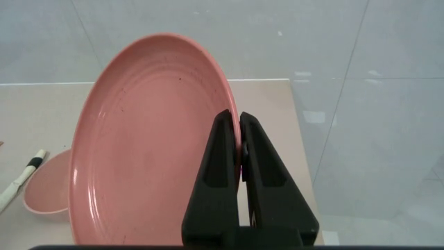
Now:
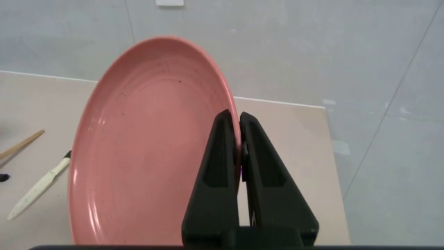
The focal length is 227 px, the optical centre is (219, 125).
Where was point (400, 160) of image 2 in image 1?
[364, 120]
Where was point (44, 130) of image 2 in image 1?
[2, 142]
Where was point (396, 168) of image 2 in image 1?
[362, 128]
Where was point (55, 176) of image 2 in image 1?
[19, 187]
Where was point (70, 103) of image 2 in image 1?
[29, 109]
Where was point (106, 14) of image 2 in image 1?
[50, 10]
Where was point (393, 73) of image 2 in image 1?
[346, 38]
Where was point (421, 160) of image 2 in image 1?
[382, 117]
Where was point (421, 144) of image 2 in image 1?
[380, 102]
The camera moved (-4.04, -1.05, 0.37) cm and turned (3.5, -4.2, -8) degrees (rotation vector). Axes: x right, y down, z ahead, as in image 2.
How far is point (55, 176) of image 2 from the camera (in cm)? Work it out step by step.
In image 1: (19, 187)
Lens distortion: small
Without the rotation = (19, 187) rotated by (-3.5, 4.2, 8) degrees = (37, 172)
Shift in x = 37 - 55 = -18 px
Pixels from centre = 37 - 219 = -182 px
Depth = (focal length · move right - pixels from centre · move ahead) / shift = (227 · (-4.04) - (-182) · 0.37) / (-18) = (-917.08 - (-67.34)) / (-18) = -849.74 / (-18) = 47.2 cm
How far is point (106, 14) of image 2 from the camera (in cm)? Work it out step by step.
In image 1: (50, 10)
Lens distortion: small
Without the rotation = (50, 10) rotated by (-3.5, 4.2, 8) degrees = (94, 12)
Shift in x = 94 - 106 = -12 px
Pixels from centre = 94 - 219 = -125 px
Depth = (focal length · move right - pixels from centre · move ahead) / shift = (227 · (-4.04) - (-125) · 0.37) / (-12) = (-917.08 - (-46.25)) / (-12) = -870.83 / (-12) = 72.6 cm
